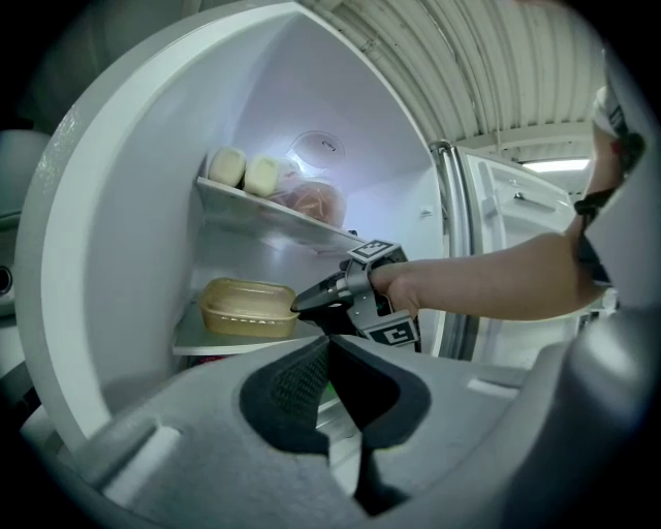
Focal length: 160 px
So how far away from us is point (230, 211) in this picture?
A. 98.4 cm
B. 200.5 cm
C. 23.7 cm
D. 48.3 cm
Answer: C
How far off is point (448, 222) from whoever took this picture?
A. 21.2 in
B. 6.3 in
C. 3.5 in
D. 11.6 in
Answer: D
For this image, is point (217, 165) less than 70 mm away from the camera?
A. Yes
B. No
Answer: B
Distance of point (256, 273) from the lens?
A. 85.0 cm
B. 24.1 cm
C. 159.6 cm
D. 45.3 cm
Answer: D
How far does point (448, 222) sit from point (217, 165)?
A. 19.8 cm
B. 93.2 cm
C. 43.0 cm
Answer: C
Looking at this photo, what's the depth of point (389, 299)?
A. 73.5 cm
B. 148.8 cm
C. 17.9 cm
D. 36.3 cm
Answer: C
